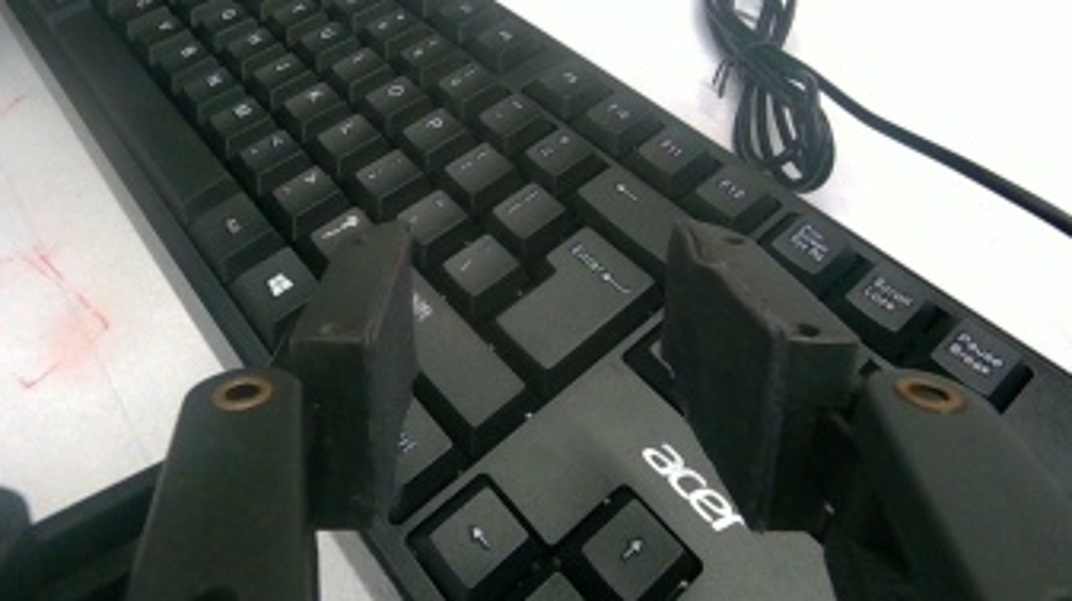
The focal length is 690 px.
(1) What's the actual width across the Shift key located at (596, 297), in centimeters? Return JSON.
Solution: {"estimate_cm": 1.9}
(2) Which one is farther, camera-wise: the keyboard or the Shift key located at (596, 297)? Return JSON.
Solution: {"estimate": "keyboard"}
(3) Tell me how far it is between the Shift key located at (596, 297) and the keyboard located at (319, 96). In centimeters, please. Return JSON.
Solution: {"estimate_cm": 10.0}
